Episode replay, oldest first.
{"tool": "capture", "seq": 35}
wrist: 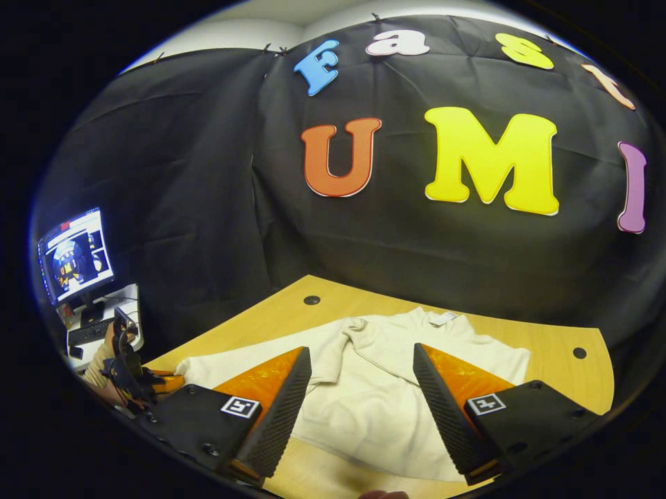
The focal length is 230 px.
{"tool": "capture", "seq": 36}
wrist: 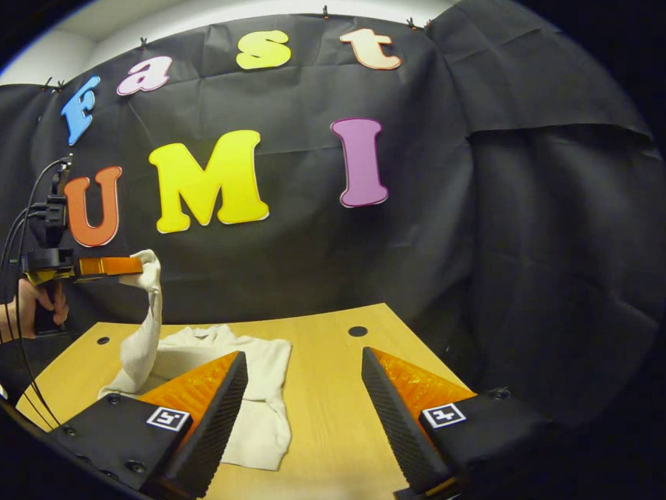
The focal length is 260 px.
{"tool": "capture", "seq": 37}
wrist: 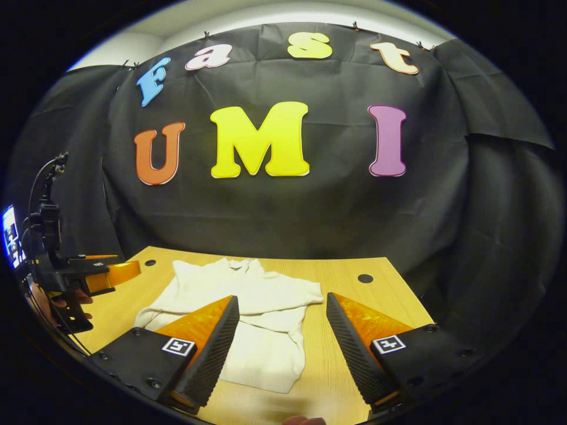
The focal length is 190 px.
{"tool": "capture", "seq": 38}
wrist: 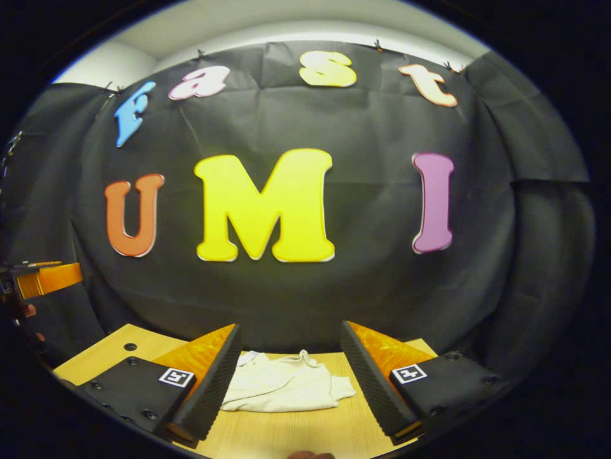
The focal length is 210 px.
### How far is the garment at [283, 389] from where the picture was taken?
about 35.3 centimeters

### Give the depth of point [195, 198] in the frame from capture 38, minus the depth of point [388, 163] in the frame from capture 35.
-10.6 centimeters

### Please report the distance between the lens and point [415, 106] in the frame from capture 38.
about 47.3 centimeters

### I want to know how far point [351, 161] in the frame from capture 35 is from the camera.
about 66.1 centimeters

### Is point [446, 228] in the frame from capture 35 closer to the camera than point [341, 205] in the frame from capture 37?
yep

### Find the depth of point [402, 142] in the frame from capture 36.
about 73.1 centimeters

